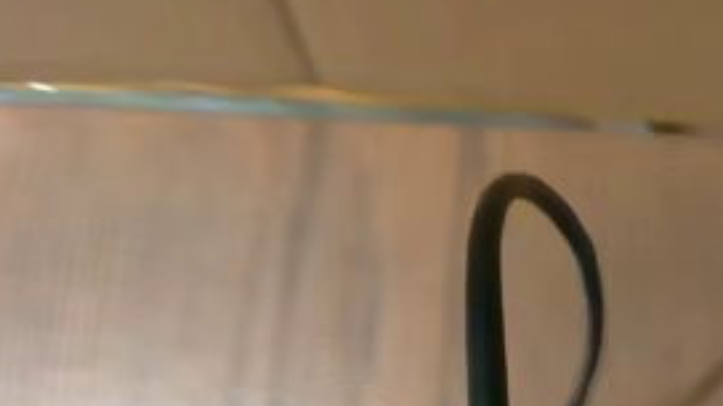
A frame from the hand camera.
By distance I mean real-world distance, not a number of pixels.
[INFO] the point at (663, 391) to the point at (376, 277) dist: 12.7 centimeters
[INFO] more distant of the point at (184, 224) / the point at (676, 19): the point at (184, 224)
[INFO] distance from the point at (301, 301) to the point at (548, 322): 10.3 centimeters
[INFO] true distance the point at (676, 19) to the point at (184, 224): 22.2 centimeters
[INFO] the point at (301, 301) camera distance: 37.0 centimeters
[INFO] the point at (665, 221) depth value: 35.8 centimeters
